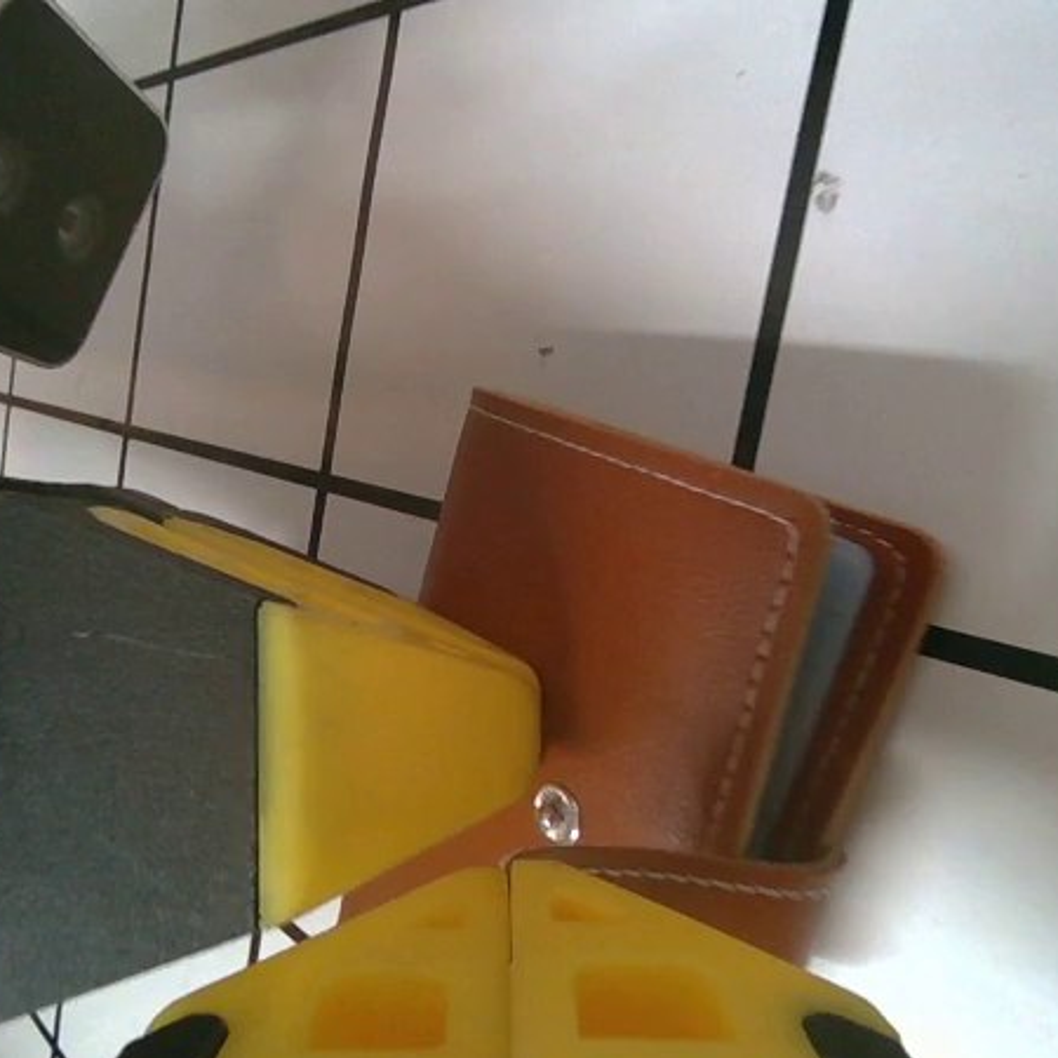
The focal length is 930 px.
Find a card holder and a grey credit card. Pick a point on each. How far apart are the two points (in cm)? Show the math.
Card holder: at (650, 574), depth ≈ 11.3 cm
Grey credit card: at (849, 570), depth ≈ 11.6 cm
Offset across the image ≈ 2.6 cm
Depth offset = 11.6 - 11.3 = 0.3 cm
Distance = √(offset across the image² + depth offset²) = √(2.6² + 0.3²) = 2.6 cm
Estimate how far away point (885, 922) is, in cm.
11.8
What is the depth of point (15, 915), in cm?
10.0
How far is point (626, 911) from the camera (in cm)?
7.8
